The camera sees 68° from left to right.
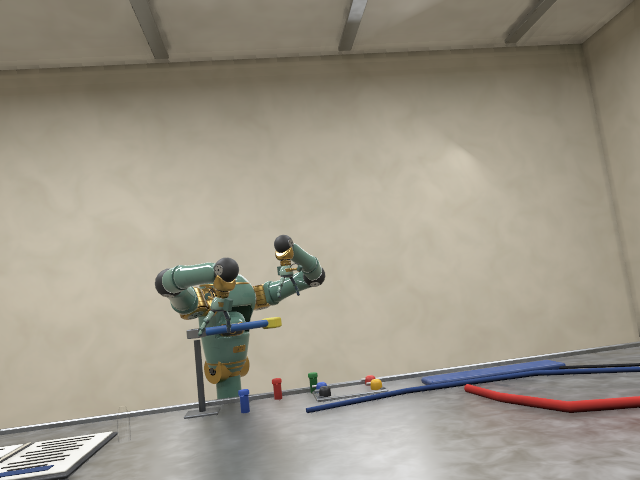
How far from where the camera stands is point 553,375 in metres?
1.400

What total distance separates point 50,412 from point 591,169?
5.283 metres

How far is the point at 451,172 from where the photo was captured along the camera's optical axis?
443.5cm

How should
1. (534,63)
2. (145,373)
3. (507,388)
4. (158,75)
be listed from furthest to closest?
1. (534,63)
2. (158,75)
3. (145,373)
4. (507,388)

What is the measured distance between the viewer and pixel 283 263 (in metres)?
1.609

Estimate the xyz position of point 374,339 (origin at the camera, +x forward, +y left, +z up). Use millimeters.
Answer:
(4133, -477, -870)

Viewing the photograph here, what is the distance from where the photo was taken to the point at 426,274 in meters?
4.269

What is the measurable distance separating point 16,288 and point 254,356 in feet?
6.612

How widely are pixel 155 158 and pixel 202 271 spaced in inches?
124.62

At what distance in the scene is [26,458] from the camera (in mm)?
1083

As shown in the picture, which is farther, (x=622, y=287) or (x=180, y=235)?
(x=622, y=287)

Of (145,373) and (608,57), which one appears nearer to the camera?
(145,373)

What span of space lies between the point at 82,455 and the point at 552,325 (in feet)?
13.901

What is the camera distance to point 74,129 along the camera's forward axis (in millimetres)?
4086

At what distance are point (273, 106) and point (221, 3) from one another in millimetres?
1010

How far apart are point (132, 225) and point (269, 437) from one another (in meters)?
3.349

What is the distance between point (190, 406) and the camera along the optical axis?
5.012 ft

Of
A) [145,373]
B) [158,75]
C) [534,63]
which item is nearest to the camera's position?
[145,373]

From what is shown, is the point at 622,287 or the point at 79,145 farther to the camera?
the point at 622,287

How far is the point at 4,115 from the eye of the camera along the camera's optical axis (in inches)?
158.85

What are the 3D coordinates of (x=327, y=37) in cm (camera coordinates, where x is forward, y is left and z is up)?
(415.5, -6.6, 178.1)

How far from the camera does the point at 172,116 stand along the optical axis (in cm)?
420.2

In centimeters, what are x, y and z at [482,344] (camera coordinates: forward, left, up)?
(423.8, -145.8, -93.8)
